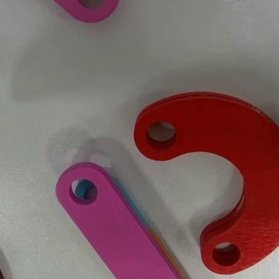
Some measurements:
From where this photo was taken, how far away is the pink upright bar @ [134, 253]?
[A] 240 millimetres
[B] 139 millimetres
[C] 80 millimetres
B
If I'm looking through this camera, how far away is the red C-curve @ [243, 168]?
[A] 542 millimetres
[B] 131 millimetres
[C] 266 millimetres
B
From this vantage point, how far off is point [92, 10]?
[A] 255 millimetres
[B] 116 millimetres
B
